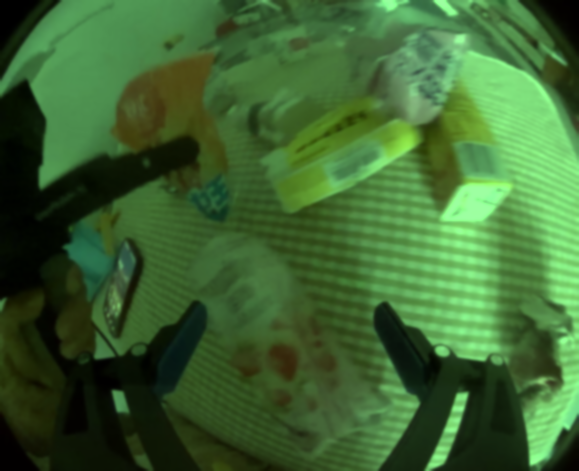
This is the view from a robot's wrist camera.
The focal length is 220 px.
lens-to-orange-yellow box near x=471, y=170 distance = 84 millimetres
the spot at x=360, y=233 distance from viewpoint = 161 millimetres
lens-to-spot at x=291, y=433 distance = 138 millimetres
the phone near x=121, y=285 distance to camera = 269 millimetres
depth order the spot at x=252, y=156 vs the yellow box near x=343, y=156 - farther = the spot at x=252, y=156
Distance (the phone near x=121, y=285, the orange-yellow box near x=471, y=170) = 416 millimetres
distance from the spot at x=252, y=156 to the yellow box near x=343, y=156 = 118 millimetres
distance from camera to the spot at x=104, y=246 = 282 millimetres
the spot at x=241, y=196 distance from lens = 215 millimetres
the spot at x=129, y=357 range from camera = 59 millimetres
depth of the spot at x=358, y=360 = 139 millimetres
